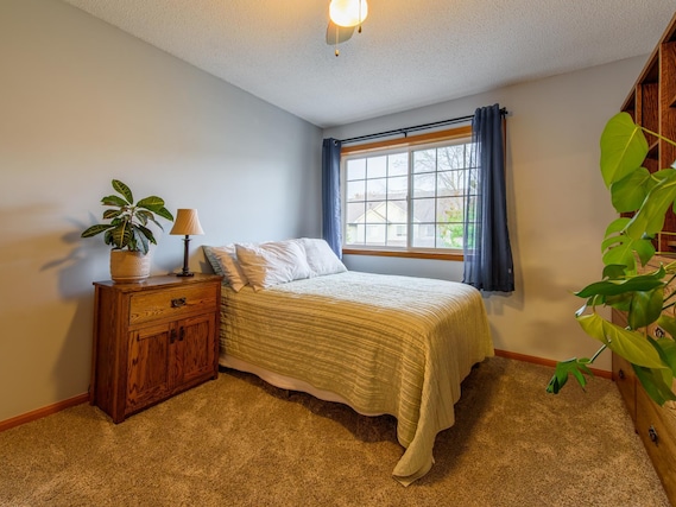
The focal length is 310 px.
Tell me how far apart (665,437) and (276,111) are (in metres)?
3.69

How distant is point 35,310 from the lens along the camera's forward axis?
1.80 meters

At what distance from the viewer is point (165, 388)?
2.00 meters

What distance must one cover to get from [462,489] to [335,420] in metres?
0.75

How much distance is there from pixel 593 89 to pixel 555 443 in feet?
8.69

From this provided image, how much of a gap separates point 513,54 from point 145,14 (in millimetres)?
2599

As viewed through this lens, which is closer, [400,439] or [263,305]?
[400,439]

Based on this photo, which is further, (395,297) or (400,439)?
(395,297)

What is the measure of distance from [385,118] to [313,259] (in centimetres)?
186

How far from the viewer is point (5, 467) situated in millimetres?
1420

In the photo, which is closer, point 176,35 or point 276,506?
point 276,506

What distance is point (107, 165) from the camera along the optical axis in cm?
207

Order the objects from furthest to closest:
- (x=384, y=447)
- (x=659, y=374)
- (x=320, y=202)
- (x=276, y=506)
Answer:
(x=320, y=202)
(x=384, y=447)
(x=276, y=506)
(x=659, y=374)

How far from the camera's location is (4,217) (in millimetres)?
1683

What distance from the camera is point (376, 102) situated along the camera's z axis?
3197mm

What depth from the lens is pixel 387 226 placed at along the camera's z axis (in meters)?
3.63

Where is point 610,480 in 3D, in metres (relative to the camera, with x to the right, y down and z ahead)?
(1.24, 1.03, 1.41)

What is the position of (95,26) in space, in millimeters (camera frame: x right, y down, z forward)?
(-1593, -1491, 2002)

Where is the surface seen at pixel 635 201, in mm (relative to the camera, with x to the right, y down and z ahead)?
(626, -110, 653)

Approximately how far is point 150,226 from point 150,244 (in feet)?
0.56

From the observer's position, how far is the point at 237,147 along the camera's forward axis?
2940mm

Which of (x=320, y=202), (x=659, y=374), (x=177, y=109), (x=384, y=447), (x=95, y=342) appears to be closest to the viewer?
(x=659, y=374)

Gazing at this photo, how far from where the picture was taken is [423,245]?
11.0 ft
